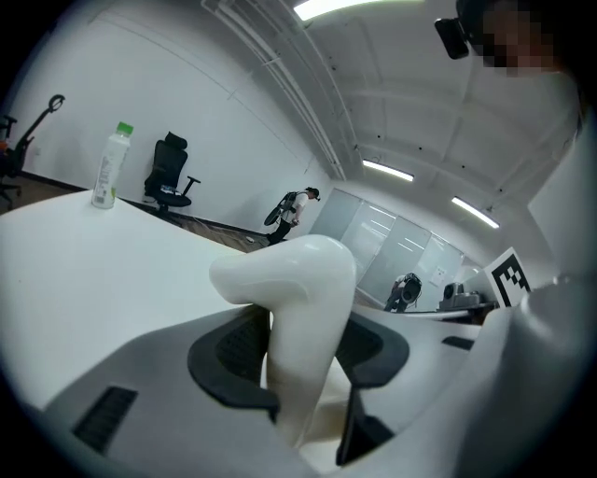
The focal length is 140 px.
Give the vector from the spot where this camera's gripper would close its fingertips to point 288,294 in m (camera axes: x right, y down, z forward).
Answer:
(-0.013, -0.023, -0.040)

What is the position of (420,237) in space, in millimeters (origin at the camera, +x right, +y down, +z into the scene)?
(3290, 34, 3074)

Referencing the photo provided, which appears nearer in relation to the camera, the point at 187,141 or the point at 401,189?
the point at 187,141

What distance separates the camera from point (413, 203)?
10.702 ft

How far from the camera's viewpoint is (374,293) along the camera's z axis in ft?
11.291

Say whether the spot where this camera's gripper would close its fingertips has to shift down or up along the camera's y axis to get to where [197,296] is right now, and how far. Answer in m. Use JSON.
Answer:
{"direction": "down", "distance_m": 0.046}

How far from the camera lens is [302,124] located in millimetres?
2698

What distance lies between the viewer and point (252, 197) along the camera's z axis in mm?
2823

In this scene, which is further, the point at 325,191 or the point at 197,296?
the point at 325,191

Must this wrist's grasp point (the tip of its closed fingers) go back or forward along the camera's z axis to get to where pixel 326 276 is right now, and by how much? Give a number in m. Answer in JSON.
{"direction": "back", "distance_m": 0.042}

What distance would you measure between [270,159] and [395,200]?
11.683ft

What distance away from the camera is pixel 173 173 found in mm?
1419

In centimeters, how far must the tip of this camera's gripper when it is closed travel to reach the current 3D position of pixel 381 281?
418.3

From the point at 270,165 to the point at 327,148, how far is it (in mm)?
1494

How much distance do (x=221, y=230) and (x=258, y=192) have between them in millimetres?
1103

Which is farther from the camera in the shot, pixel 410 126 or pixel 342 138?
pixel 342 138

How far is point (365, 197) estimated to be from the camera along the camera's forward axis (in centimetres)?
401.1

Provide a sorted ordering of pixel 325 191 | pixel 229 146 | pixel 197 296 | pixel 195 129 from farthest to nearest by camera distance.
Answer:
1. pixel 325 191
2. pixel 229 146
3. pixel 195 129
4. pixel 197 296

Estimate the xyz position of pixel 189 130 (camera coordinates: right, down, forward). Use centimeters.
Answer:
(-149.9, -147.4, 136.9)

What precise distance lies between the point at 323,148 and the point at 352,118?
1121mm

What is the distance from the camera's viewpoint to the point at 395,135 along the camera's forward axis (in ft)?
8.222

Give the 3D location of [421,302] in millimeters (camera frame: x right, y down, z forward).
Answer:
(3168, 1718, 2715)

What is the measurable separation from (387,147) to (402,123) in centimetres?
73.6

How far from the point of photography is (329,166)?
428.6cm

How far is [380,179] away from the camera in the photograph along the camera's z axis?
150.95 inches

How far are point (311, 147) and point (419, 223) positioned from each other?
3576 mm

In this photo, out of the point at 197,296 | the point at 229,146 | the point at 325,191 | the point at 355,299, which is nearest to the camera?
the point at 197,296
